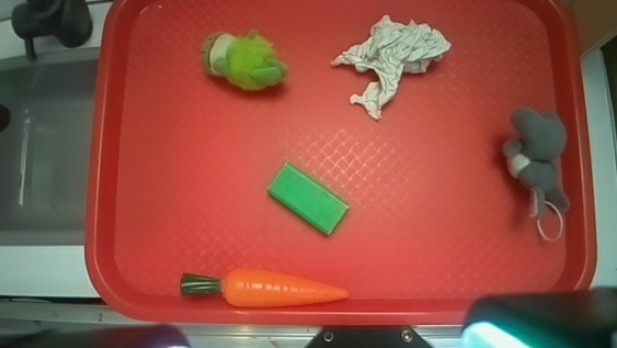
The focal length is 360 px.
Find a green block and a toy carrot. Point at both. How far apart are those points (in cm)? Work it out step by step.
Green block: at (309, 198), depth ~ 28.4 cm
Toy carrot: at (269, 288), depth ~ 27.6 cm
Gap in the image plane ~ 7.6 cm
Depth gap = 28.4 - 27.6 = 0.8 cm
Total distance = sqrt(gap in the image plane**2 + depth gap**2) = sqrt(7.6**2 + 0.8**2) = 7.6 cm
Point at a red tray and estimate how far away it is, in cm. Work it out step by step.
Location: (120, 119)
Opposite edges: (92, 144), (587, 144)
Size in pixels = 587 - 92 = 495 px
Physical size ~ 41.0 cm
Depth = focal length * physical size / size in pixels = 360 * 41.0 / 495 = 29.8 cm
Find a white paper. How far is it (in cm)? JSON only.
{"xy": [391, 56], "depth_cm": 28.2}
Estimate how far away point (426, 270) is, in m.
0.292
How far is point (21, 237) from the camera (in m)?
0.297
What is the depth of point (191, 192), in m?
0.295
